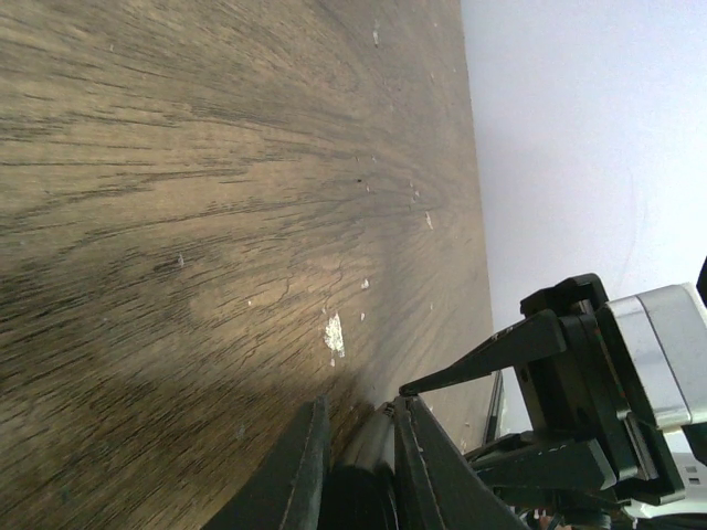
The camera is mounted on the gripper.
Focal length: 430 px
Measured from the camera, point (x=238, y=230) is 12.6cm away.
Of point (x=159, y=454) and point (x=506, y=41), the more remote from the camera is point (x=506, y=41).
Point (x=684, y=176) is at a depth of 66.9cm.
